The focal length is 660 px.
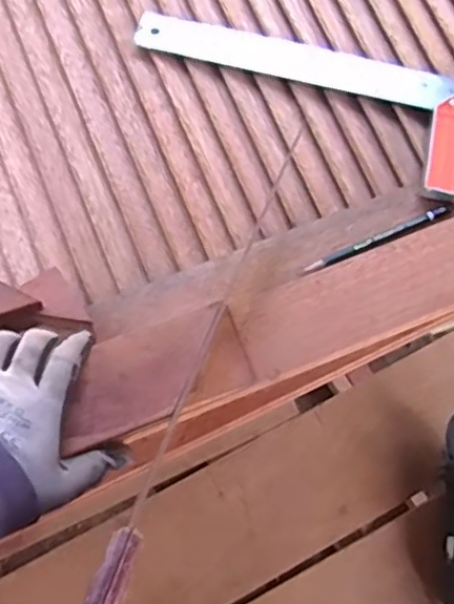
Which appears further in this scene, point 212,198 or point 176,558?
point 176,558

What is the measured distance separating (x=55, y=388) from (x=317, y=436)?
65.3cm

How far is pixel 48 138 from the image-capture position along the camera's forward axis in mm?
568

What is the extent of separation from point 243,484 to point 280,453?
0.074 m

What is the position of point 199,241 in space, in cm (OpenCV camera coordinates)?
(-2.3, -5.0, 55.2)

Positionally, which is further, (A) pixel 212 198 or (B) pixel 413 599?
(B) pixel 413 599

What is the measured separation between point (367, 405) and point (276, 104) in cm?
57.8

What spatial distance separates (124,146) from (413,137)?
246mm

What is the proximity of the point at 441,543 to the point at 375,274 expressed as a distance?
59.8 centimetres

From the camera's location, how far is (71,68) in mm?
590

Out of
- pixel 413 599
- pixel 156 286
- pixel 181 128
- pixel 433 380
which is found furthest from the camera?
pixel 433 380

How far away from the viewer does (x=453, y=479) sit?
37.59 inches

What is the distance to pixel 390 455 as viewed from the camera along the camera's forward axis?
101.6cm

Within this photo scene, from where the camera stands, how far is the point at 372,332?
508 millimetres

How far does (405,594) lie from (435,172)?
2.176 ft

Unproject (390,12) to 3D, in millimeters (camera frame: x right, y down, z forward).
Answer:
(147, -261, 621)

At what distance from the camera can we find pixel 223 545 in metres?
0.968

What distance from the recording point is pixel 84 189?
1.828 ft

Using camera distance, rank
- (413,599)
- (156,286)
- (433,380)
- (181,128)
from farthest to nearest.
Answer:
1. (433,380)
2. (413,599)
3. (181,128)
4. (156,286)

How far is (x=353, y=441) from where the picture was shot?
40.14 inches

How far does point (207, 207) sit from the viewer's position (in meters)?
0.560

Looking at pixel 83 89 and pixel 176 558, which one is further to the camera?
pixel 176 558

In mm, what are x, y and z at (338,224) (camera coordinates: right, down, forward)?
(91, -63, 548)
